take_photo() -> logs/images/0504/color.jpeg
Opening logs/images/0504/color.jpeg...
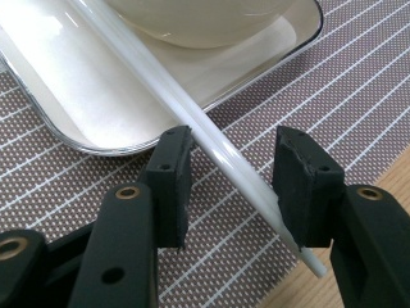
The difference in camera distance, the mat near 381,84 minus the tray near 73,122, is 32 mm.
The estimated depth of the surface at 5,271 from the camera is 51 mm.
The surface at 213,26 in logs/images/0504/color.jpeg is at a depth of 116 mm.
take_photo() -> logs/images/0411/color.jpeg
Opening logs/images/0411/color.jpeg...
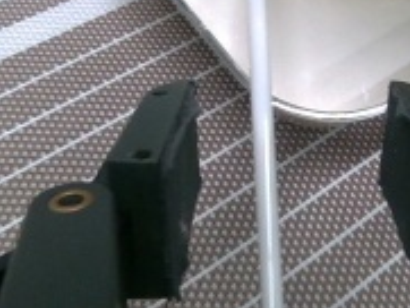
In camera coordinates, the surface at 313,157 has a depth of 138 mm.
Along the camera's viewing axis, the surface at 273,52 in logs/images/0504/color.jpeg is 152 mm out.
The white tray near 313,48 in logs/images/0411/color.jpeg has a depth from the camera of 151 mm.
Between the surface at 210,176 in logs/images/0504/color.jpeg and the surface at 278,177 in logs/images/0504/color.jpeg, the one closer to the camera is the surface at 278,177 in logs/images/0504/color.jpeg.
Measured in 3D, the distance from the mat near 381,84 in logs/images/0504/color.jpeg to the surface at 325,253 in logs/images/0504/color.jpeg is 106 mm.
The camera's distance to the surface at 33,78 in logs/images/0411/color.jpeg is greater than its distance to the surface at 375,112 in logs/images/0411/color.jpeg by 28 mm.
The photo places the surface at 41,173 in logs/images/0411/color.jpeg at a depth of 137 mm.
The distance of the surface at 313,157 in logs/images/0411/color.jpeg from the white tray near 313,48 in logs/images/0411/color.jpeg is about 37 mm.
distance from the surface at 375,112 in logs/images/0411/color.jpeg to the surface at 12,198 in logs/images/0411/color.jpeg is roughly 97 mm
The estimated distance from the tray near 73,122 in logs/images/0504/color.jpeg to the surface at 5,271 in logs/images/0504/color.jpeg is 82 mm.
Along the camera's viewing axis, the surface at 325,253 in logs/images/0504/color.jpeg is 109 mm out.
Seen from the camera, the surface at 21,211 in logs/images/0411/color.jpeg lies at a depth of 133 mm.
